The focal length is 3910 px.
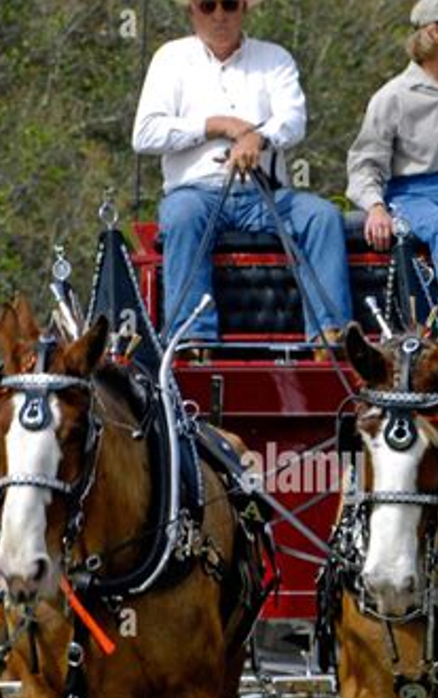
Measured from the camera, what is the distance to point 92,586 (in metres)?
11.4

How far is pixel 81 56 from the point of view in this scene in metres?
40.8

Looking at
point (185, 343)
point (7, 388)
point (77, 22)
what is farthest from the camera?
point (77, 22)

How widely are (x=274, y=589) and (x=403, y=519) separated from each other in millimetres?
1871

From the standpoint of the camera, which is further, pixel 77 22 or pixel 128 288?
pixel 77 22

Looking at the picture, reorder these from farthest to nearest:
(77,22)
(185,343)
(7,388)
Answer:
1. (77,22)
2. (185,343)
3. (7,388)

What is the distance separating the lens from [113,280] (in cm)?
1267

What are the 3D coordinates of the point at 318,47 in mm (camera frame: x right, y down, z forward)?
(1031, -3120, 40672)

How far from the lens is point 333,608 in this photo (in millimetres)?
11574

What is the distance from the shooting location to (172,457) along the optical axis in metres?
11.8

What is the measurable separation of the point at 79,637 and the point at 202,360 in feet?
7.12

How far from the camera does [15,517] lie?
35.7ft

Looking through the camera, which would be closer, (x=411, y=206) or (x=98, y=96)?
(x=411, y=206)

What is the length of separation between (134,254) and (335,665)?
2.11 m

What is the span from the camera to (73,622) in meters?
11.4

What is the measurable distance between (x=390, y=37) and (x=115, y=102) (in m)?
3.14

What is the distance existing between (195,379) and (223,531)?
1302 millimetres

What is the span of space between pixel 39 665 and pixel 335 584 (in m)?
0.91

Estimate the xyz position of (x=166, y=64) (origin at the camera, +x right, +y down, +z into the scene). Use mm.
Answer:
(-183, -985, 13621)

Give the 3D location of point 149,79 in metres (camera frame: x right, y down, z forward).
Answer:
(-0.24, -0.93, 13.56)

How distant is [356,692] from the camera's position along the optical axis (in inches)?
446

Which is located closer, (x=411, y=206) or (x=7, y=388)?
(x=7, y=388)

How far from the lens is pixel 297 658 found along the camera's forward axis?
1441cm
